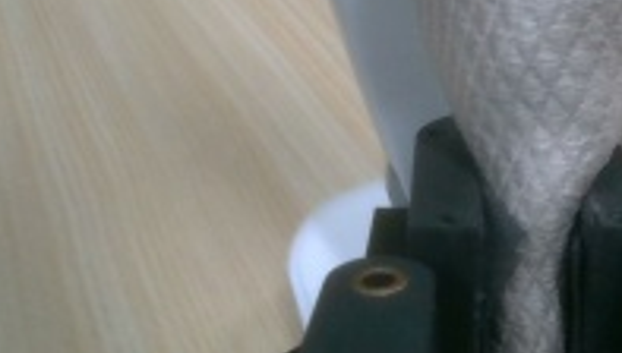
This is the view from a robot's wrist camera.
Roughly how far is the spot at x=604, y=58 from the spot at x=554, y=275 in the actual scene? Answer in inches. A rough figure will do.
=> 1 in
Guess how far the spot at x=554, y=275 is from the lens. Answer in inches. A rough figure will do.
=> 3 in or so.
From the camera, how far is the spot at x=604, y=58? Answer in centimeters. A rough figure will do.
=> Close to 8 cm.
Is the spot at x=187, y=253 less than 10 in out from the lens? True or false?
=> true
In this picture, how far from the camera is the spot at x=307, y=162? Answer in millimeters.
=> Approximately 184 mm.
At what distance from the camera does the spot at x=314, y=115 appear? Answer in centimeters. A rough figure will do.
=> Looks like 20 cm.
